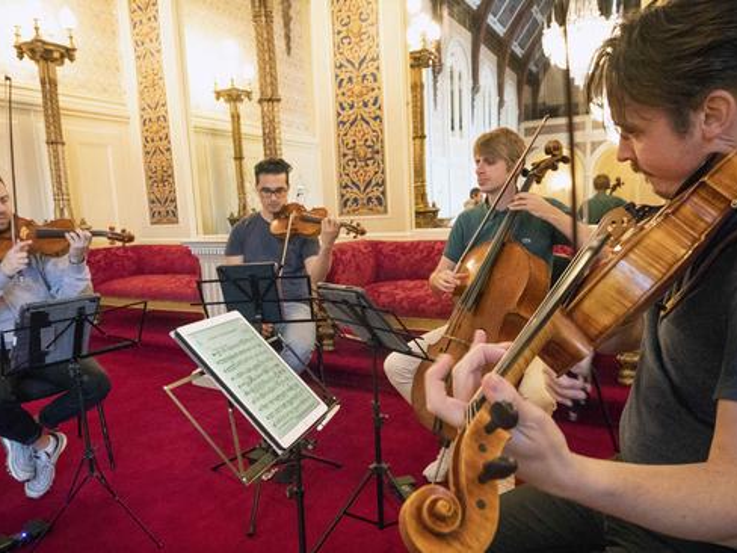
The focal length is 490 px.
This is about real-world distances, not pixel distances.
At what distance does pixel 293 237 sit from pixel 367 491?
180 cm

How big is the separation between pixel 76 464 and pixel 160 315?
9.90ft

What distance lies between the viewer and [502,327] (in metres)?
2.11

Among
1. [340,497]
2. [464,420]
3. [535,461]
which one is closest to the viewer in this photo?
[535,461]

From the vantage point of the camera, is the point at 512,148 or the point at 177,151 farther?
the point at 177,151

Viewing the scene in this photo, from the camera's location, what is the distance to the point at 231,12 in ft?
23.6

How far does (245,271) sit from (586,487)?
234 centimetres

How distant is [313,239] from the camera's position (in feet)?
11.7

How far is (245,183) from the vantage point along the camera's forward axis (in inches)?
281

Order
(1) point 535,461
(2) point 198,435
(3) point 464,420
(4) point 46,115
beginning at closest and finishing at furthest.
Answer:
(1) point 535,461, (3) point 464,420, (2) point 198,435, (4) point 46,115

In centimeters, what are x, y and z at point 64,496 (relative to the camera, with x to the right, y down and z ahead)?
(-151, 109, 252)

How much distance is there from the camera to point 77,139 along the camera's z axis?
20.7 feet

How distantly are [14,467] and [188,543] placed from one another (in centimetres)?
108

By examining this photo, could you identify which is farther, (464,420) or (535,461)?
(464,420)

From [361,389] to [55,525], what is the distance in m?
2.06

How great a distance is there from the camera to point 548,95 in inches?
321

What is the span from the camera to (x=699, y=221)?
699mm

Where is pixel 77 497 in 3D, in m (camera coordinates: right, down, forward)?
(-1.43, 1.09, 2.50)

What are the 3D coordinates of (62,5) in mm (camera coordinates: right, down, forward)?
(-3691, -3282, 6134)

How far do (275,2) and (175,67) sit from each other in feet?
7.65

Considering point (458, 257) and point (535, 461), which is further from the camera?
point (458, 257)

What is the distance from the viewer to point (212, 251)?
4.67m

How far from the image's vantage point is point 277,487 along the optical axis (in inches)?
97.5
